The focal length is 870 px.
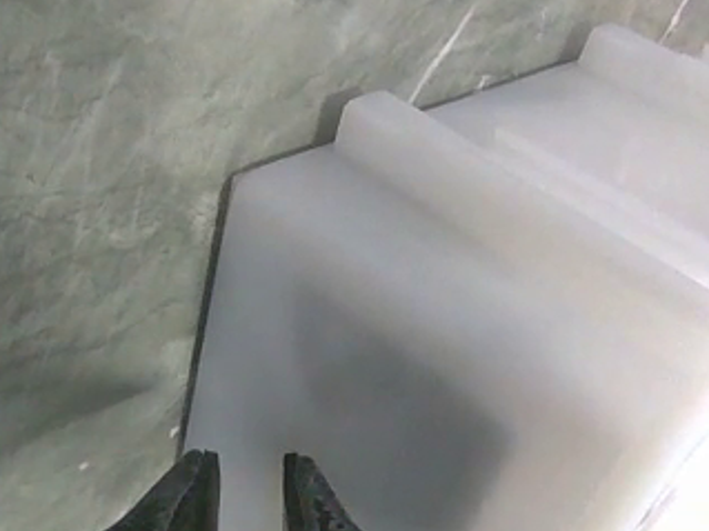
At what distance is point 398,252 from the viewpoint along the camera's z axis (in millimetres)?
133

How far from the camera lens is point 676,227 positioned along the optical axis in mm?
146

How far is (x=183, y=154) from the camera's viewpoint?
129mm

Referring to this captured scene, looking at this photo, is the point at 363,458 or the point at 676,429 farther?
the point at 363,458

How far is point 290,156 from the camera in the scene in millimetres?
149

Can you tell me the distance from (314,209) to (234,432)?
49 mm

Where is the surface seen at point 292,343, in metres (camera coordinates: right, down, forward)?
(-0.010, 0.013, 0.144)

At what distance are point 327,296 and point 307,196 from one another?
17 millimetres

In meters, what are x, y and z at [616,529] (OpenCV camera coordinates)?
(0.035, 0.036, 0.117)

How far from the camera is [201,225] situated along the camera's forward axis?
0.141 metres

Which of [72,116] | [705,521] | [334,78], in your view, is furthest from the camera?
[705,521]

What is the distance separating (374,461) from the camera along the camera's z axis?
0.462 ft

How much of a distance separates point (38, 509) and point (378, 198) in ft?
0.264

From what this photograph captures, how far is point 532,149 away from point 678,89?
0.054 m

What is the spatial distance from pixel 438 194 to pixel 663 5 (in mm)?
146

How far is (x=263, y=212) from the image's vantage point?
0.458 ft

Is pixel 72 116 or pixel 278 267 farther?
pixel 278 267

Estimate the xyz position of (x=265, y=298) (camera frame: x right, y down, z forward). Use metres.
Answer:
(-0.015, 0.006, 0.145)

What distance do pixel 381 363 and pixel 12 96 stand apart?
64mm

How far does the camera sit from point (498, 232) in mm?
137

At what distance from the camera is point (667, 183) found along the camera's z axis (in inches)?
6.68

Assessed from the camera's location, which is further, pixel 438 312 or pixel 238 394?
pixel 238 394

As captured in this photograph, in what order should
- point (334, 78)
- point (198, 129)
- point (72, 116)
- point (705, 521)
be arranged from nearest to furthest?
point (72, 116)
point (198, 129)
point (334, 78)
point (705, 521)
